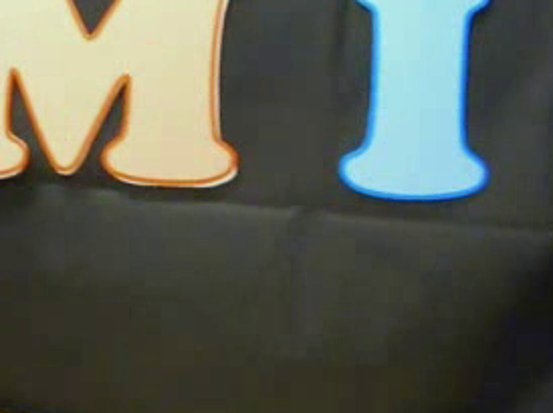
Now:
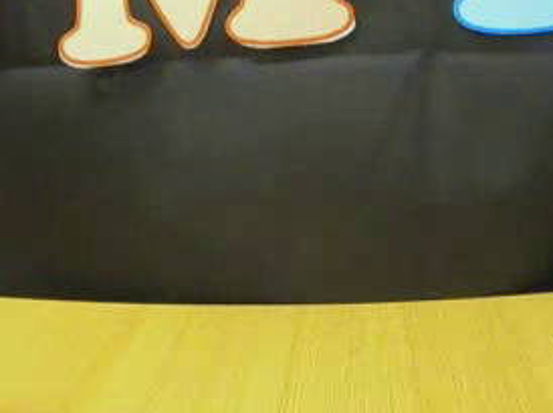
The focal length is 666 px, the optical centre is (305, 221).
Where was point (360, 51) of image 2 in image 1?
[237, 200]
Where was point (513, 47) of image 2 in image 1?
[397, 212]
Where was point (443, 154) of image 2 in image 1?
[304, 311]
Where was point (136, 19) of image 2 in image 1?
[14, 134]
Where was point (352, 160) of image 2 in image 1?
[209, 308]
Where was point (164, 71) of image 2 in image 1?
[37, 192]
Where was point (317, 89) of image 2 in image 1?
[190, 233]
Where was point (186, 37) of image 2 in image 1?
[62, 161]
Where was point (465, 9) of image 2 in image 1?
[352, 168]
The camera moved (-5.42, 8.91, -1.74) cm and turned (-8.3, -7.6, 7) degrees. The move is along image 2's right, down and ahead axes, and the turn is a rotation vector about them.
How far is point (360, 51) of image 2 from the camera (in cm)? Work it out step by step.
Same point in image 1: (237, 200)
Lens distortion: too large to triangulate
Depth ≈ 72.3 cm
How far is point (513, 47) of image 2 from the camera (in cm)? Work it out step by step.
Same point in image 1: (397, 212)
Lens distortion: too large to triangulate
Depth ≈ 71.1 cm
